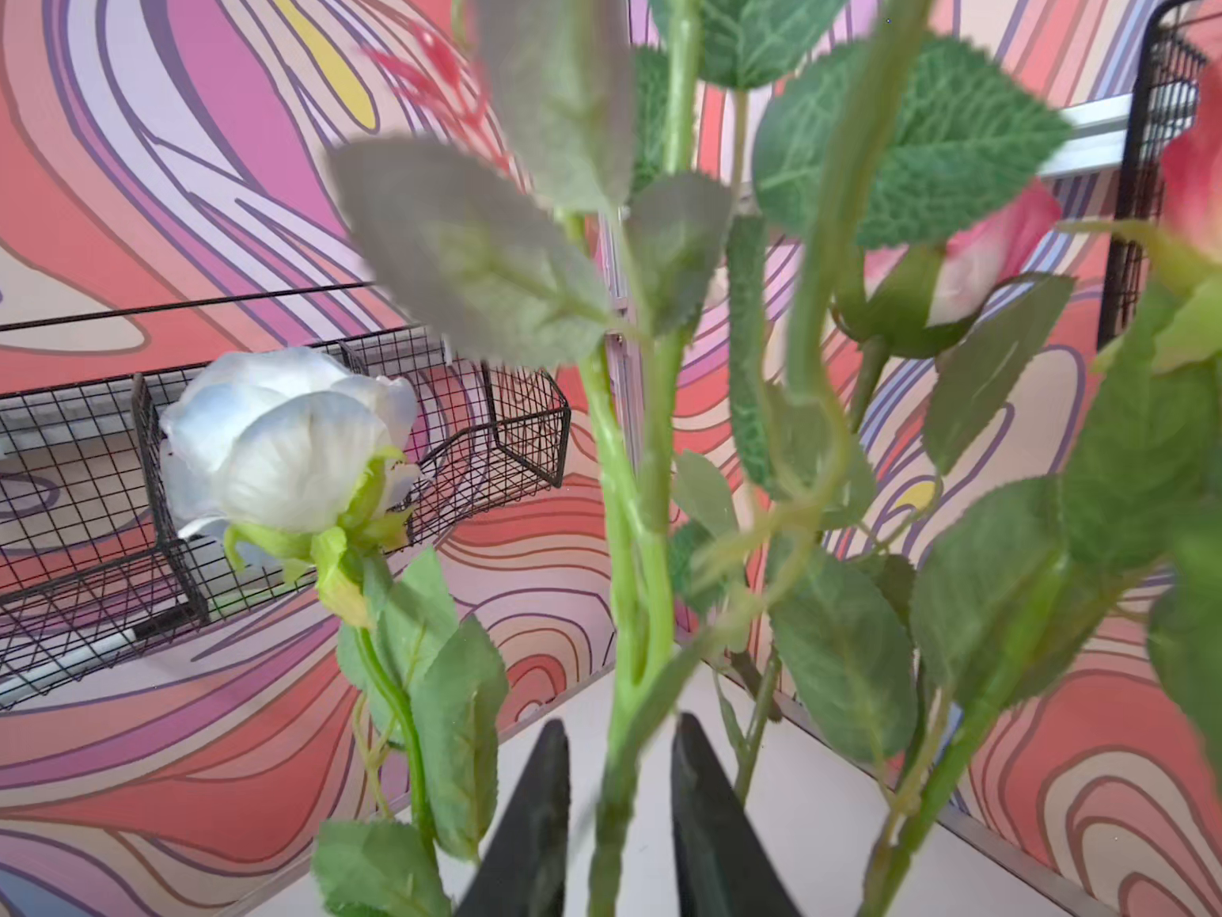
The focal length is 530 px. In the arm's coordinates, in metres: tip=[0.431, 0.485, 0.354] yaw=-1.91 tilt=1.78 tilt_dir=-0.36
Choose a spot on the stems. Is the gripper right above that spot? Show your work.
Stems: at (627, 543)
Spot straight below the gripper: (604, 744)
Offset right in the image ≈ 0.007 m
Offset up in the image ≈ 0.004 m
Image right, in the arm's axes = (cos(yaw), sin(yaw)) = (cos(-1.91), sin(-1.91)) = (-0.333, -0.943)
Image up, in the arm's axes = (-sin(yaw), cos(yaw)) = (0.943, -0.333)
Move = offset right × image right + offset up × image up = 0.007 × (-0.333, -0.943) + 0.004 × (0.943, -0.333) = (0.001, -0.008) m
New position = tip + move = (0.431, 0.485) + (0.001, -0.008) = (0.432, 0.477) m
Distance to move = √(0.001² + (-0.008)²) = 0.008 m
Lined up (within 0.02 m)? 0.008 < 0.02, so yes
